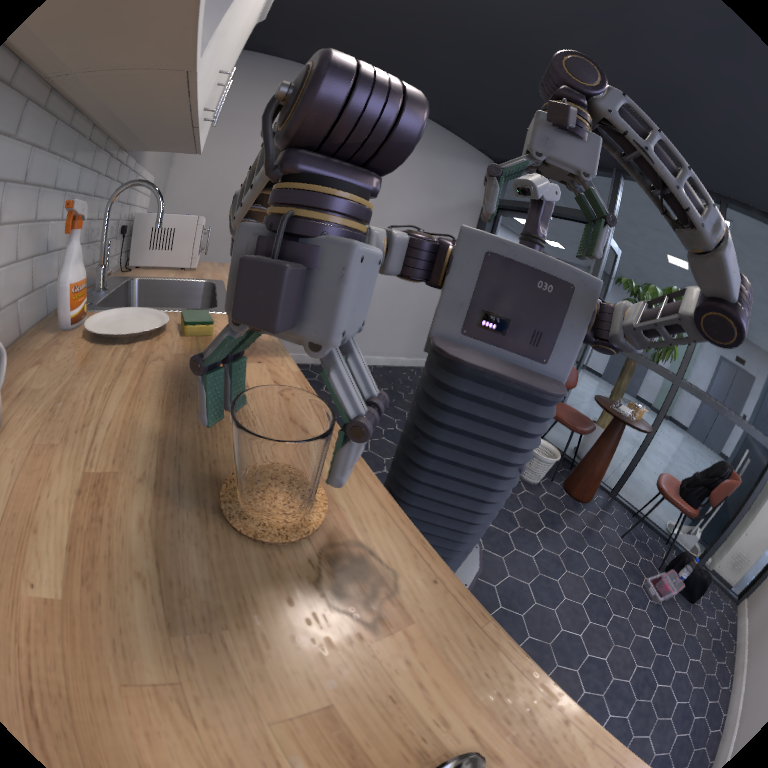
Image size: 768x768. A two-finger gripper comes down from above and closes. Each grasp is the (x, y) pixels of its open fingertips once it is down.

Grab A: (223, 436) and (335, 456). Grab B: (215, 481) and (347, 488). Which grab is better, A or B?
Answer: A

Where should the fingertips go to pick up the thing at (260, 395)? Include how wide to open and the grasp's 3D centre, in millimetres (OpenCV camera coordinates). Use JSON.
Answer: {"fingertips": [[223, 439], [336, 452]], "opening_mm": 90, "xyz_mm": [-80, 48, 225]}

